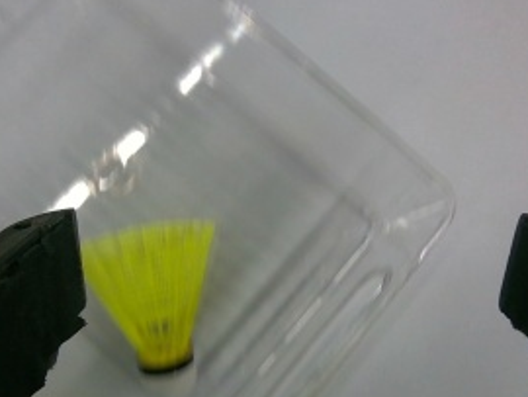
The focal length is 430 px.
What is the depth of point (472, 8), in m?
0.25
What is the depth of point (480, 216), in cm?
23.8
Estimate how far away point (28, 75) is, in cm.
23.1
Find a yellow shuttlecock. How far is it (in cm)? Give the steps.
Position in the image: (161, 302)
Edges: (148, 225), (148, 372)
Apparent size = 372 − 225 = 147 px
Actual size ≈ 7.3 cm
Distance from the camera = focal length × actual size ÷ apparent size = 430 × 7.3 ÷ 147 = 21.4 cm
